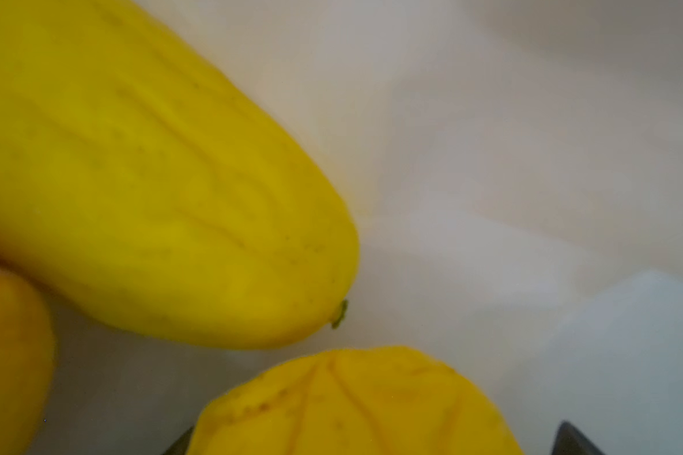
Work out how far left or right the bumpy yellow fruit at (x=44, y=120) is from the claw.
1.9 inches to the left.
